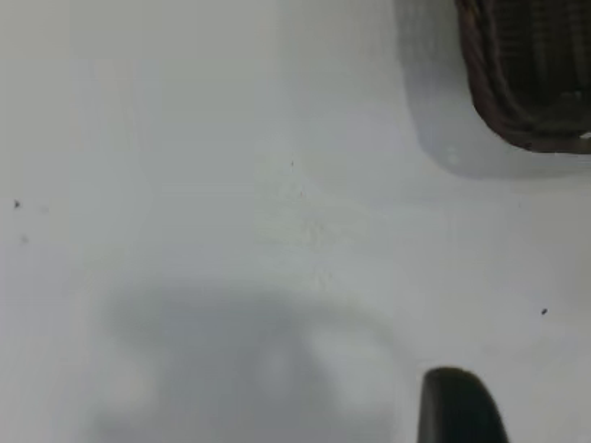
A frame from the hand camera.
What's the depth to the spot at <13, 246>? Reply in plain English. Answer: That's 48.2 centimeters.
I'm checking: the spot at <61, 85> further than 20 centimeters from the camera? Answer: Yes
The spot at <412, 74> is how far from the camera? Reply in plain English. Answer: That's 50.2 centimeters.
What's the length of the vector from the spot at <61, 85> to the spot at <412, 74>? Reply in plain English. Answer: Close to 19.7 centimeters.
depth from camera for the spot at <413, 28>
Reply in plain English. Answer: 50.5 centimeters from the camera.
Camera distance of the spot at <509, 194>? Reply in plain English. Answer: 50.0 centimeters from the camera.
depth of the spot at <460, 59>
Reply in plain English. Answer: Its depth is about 50.4 centimeters.
